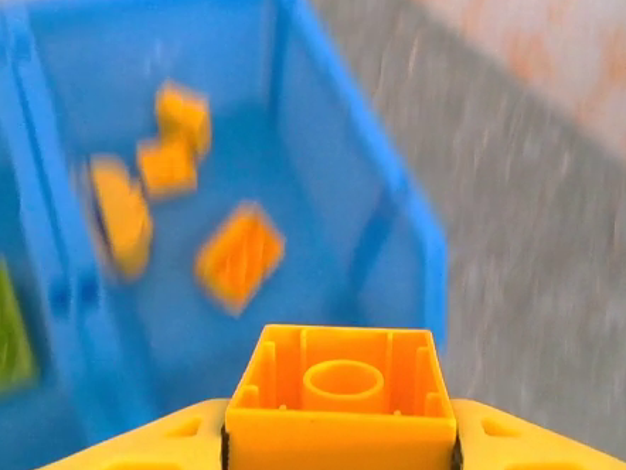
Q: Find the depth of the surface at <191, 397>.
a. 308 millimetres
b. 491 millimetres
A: a. 308 millimetres
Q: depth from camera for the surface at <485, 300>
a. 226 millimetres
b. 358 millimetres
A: b. 358 millimetres
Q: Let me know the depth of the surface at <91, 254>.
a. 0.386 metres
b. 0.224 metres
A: b. 0.224 metres
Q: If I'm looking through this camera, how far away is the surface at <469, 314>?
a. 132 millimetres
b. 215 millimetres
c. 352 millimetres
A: c. 352 millimetres
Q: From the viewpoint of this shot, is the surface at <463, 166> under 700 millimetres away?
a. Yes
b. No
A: a. Yes
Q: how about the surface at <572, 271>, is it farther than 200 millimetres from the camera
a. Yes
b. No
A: a. Yes
